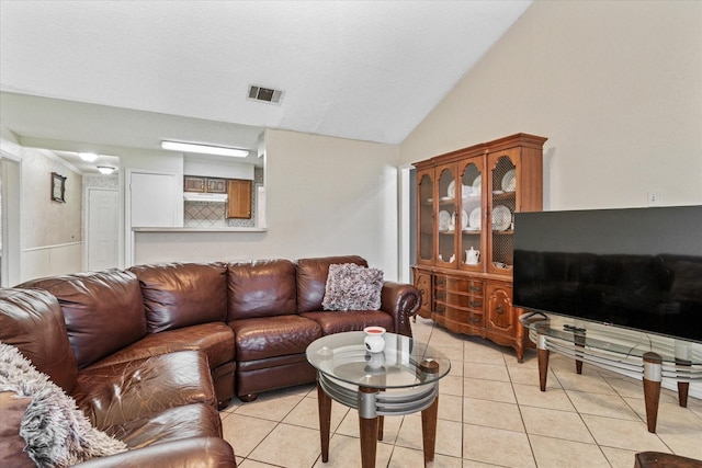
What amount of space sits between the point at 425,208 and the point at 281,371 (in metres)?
2.59

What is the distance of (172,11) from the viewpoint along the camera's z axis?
2723 mm

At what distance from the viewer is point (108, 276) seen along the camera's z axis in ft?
7.21

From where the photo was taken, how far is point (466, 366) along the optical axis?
2867 millimetres

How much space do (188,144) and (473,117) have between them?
12.8 feet

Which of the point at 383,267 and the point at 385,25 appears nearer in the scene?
the point at 385,25

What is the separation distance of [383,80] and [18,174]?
472 cm

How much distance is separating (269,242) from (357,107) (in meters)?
2.01

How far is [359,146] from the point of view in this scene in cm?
487

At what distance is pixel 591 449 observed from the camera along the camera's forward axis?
1769mm

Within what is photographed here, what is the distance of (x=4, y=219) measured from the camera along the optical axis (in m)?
4.24

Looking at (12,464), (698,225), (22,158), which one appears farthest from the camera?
(22,158)

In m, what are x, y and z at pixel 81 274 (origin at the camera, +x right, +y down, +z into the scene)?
(-1.66, 0.25, 2.10)

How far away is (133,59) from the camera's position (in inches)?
120

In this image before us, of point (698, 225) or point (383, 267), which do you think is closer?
point (698, 225)

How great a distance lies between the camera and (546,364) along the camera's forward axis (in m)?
2.39

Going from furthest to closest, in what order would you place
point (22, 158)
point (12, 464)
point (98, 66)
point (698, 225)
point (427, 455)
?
point (22, 158) > point (98, 66) > point (698, 225) > point (427, 455) > point (12, 464)

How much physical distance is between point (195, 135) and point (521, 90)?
399 cm

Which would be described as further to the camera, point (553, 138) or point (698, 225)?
point (553, 138)

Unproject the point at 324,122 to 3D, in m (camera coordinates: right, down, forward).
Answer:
(-0.34, -1.43, 4.34)

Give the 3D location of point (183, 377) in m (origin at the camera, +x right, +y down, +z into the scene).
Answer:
(-0.76, 0.66, 1.55)

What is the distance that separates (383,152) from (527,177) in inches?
93.6

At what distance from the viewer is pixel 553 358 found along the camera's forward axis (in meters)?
3.04
